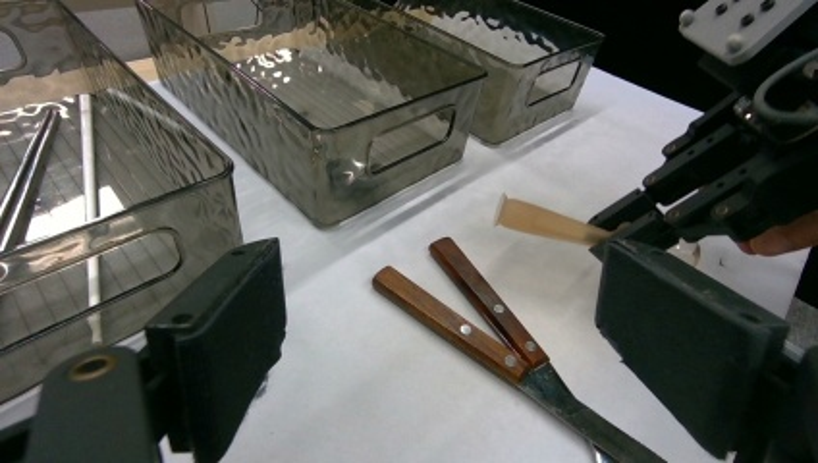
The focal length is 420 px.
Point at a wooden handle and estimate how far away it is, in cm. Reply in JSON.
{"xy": [392, 284], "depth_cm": 24.2}
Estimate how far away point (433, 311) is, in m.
0.231
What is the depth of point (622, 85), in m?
0.521
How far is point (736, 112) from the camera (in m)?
0.213
